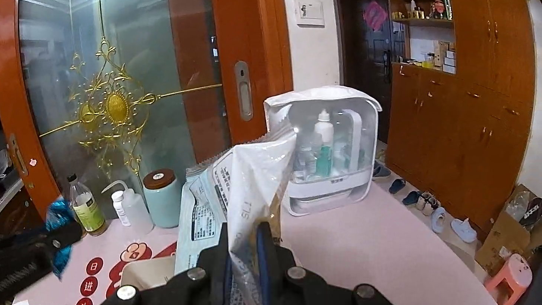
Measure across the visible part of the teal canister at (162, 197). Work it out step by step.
Physical size: about 16.0 cm
Opposite edges: (162, 168), (162, 228)
Size in pixels = 228 - 168 = 60 px
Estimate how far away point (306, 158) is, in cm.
51.2
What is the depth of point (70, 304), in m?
0.34
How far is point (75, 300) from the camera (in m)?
0.36
